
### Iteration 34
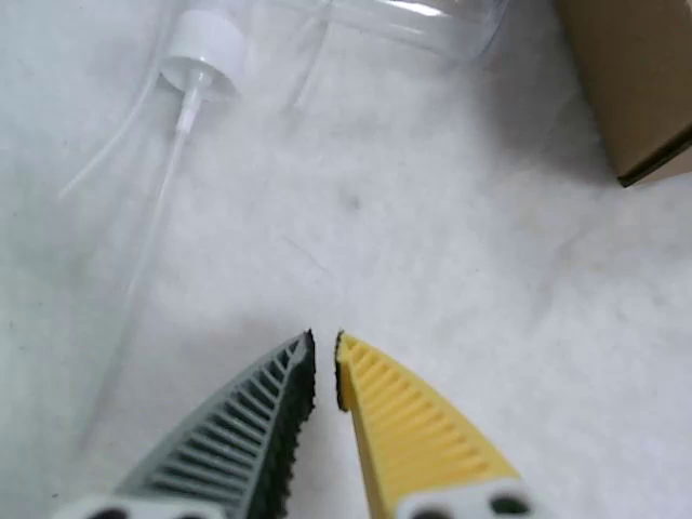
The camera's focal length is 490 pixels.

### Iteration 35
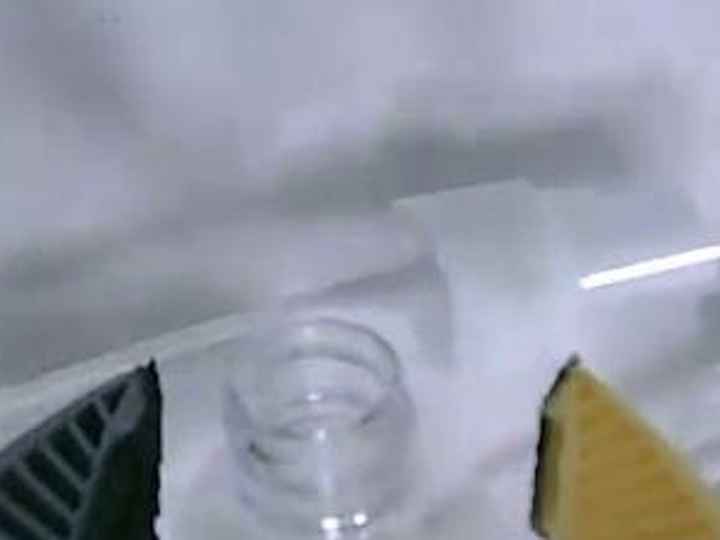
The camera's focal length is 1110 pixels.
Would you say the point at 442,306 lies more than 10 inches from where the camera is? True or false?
False.
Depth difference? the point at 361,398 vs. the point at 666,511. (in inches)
2.5 inches.
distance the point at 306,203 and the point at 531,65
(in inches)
1.5 inches.
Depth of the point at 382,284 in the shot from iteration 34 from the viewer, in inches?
5.8 inches.
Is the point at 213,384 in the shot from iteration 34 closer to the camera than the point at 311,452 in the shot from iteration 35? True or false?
True.
